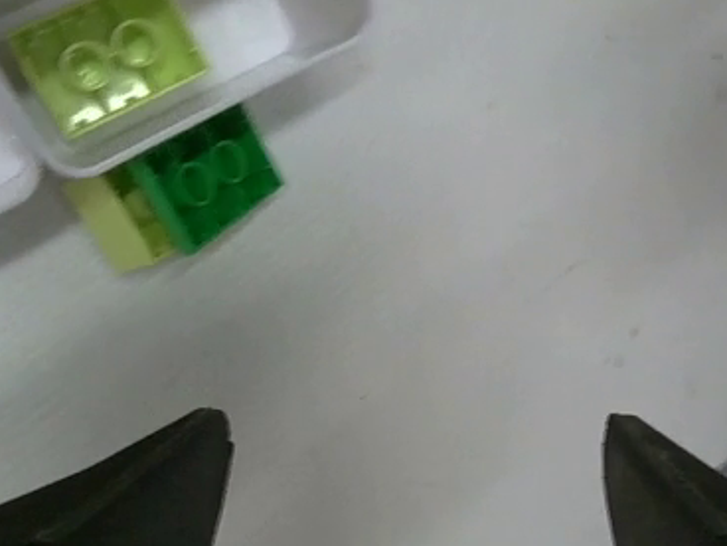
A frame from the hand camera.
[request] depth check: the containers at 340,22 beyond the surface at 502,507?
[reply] nope
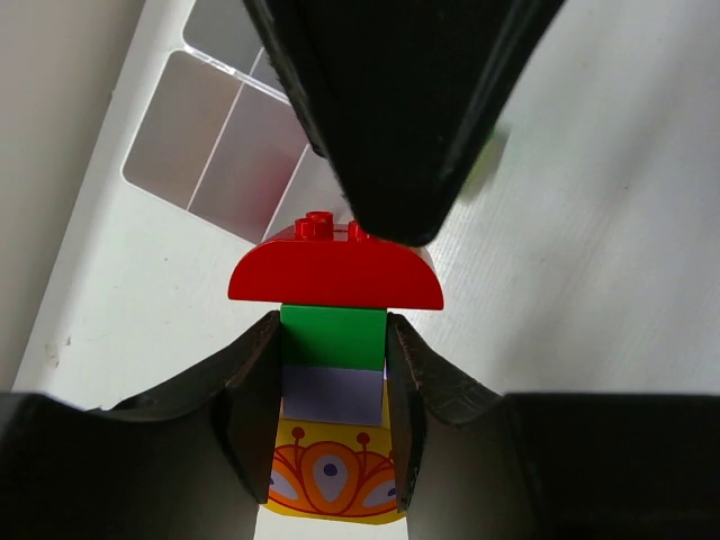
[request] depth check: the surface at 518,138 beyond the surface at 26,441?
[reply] yep
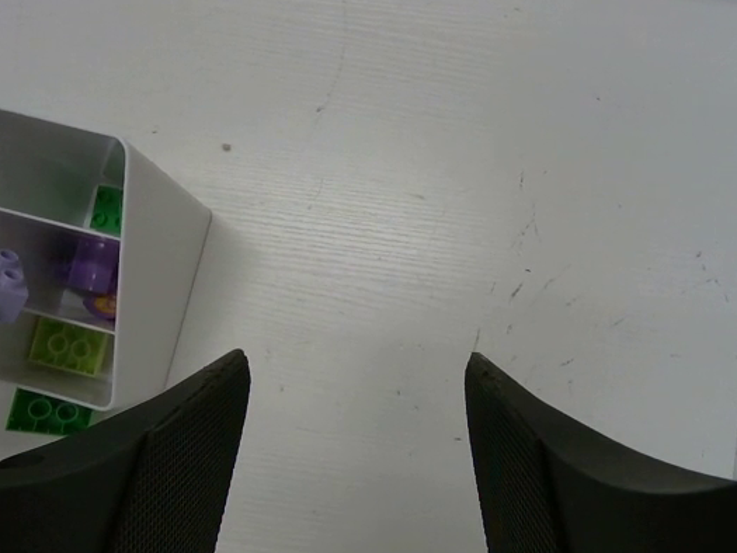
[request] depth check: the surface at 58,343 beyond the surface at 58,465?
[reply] yep
